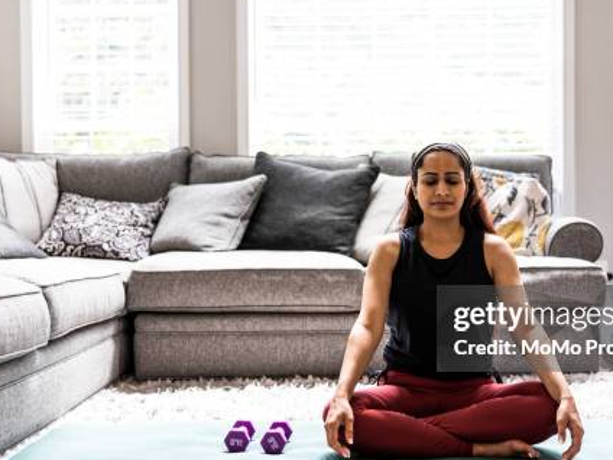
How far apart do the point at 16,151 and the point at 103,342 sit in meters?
2.05

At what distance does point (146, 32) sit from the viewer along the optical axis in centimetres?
464

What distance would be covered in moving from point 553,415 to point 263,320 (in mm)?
1435

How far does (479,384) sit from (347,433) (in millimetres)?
419

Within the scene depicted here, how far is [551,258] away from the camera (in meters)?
3.31

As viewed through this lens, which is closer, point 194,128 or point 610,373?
point 610,373

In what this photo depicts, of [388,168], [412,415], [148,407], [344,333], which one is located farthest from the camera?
[388,168]

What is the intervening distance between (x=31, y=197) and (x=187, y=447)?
2.22 m

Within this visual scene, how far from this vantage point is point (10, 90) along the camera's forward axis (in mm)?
4657

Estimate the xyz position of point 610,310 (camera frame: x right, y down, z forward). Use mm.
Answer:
(1462, 386, 3942)

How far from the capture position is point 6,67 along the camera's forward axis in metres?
4.66

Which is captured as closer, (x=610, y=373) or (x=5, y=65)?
(x=610, y=373)

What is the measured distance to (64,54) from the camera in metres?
4.68

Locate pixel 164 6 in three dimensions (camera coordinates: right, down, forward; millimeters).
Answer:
(-776, -1220, 4626)

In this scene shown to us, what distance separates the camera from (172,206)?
3.90 m

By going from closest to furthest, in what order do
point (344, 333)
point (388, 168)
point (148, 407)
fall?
point (148, 407), point (344, 333), point (388, 168)

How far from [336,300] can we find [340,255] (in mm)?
439

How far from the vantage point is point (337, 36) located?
4568 mm

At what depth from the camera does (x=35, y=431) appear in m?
2.41

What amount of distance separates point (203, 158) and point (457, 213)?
2281 millimetres

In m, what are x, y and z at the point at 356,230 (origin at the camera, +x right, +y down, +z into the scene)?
(0.23, 0.00, 3.80)

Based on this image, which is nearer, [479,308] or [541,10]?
[479,308]

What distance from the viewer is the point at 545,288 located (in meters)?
3.09
